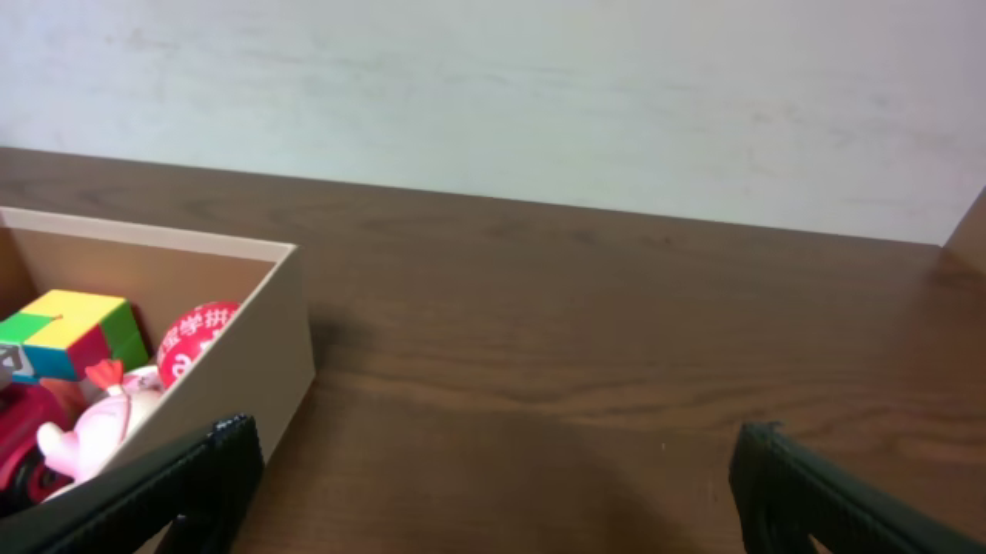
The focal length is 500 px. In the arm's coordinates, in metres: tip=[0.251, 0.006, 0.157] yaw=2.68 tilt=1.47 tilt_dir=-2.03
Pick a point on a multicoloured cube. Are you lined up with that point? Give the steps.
Multicoloured cube: at (73, 330)
Spot straight below the gripper: below the picture
Error right in the picture ≈ -0.237 m
Error up in the picture ≈ 0.164 m
Picture right, in the arm's axes = (cos(yaw), sin(yaw)) = (cos(2.68), sin(2.68)) = (-0.895, 0.445)
Picture up, in the arm's axes = (-sin(yaw), cos(yaw)) = (-0.445, -0.895)
Move = error right · picture right + error up · picture up = -0.237 · (-0.895, 0.445) + 0.164 · (-0.445, -0.895) = (0.139, -0.252) m
Goal = tip + move = (0.251, 0.006) + (0.139, -0.252) = (0.390, -0.246) m
Length of the move = √(0.139² + (-0.252)²) = 0.288 m
Lined up (within 0.02 m)? 0.288 ≥ 0.02, so no
